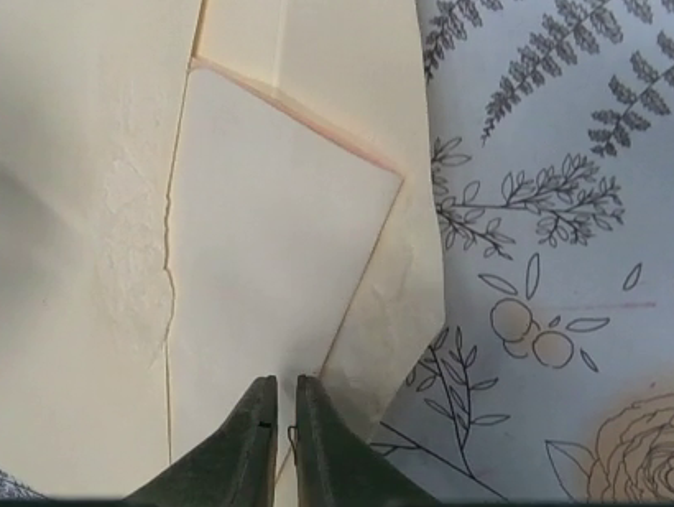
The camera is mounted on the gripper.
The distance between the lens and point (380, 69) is 15 centimeters.
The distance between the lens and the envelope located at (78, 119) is 19 centimeters.
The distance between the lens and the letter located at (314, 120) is 15 centimeters.
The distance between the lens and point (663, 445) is 13 centimeters.
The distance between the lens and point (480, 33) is 14 centimeters.
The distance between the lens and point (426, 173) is 15 centimeters.
